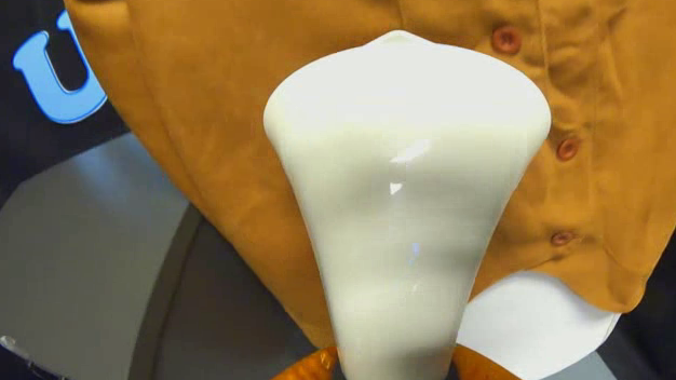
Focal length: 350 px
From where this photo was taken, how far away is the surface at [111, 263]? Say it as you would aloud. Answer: one hundred ninety millimetres
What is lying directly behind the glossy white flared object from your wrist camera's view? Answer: An orange-brown buttoned garment
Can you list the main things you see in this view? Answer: I see a glossy white flared object, an orange-brown garment with buttons, part of a blue letter-like shape, grey and dark surfaces, a white rounded shape and orange finger-like parts at the bottom edge.
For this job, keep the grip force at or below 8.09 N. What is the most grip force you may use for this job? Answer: I may use at most 8.09 N of grip force.
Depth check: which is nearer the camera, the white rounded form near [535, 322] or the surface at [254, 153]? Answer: the surface at [254, 153]
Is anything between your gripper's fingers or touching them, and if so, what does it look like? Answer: It looks like a glossy white flared object, though contact isn't clear
